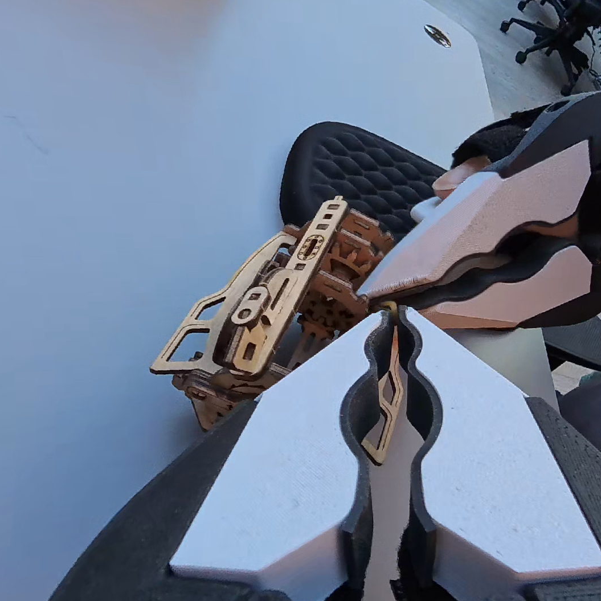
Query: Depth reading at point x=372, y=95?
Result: 0.394 m
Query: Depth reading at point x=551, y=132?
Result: 0.154 m
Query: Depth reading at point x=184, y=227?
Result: 0.245 m
